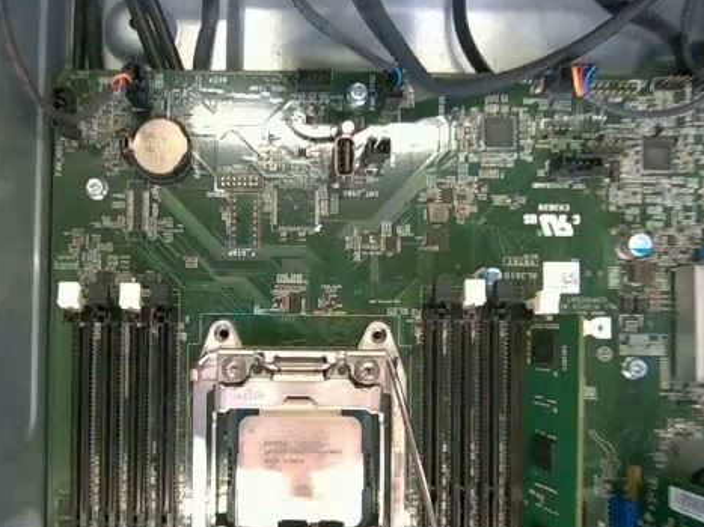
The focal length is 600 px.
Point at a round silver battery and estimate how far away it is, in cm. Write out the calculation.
Position in the image: (157, 143)
Endpoints: (136, 126), (185, 171)
Size in pixels = √((185 - 136)² + (171 - 126)²) = 67 px
Actual size ≈ 2.3 cm
Distance from the camera = focal length · actual size / size in pixels = 600 · 2.3 / 67 = 20.6 cm
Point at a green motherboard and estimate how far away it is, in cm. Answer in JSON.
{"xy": [252, 220], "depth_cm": 21.6}
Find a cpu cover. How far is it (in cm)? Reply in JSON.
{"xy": [204, 461], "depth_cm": 21.1}
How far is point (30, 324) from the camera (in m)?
0.21
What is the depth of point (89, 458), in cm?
21.2
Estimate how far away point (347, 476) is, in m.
0.20
